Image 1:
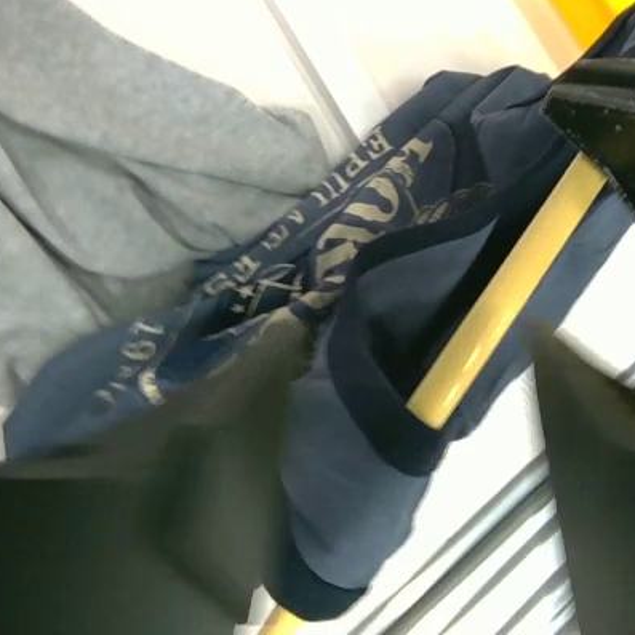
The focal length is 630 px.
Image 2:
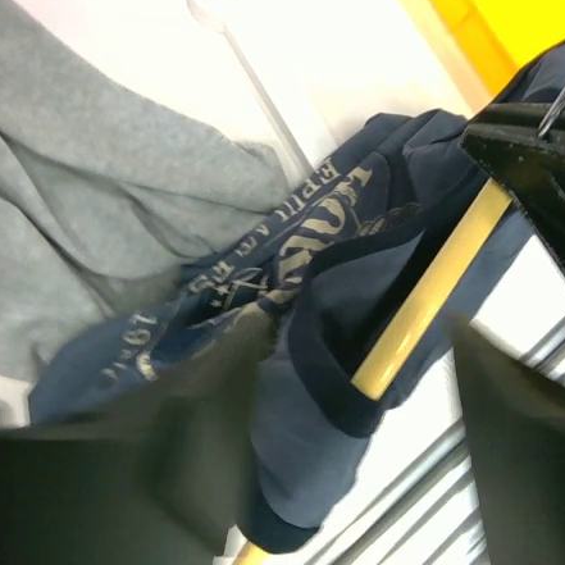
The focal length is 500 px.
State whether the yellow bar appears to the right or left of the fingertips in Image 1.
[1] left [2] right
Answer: 2
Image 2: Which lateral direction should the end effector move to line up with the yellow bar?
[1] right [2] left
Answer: 1
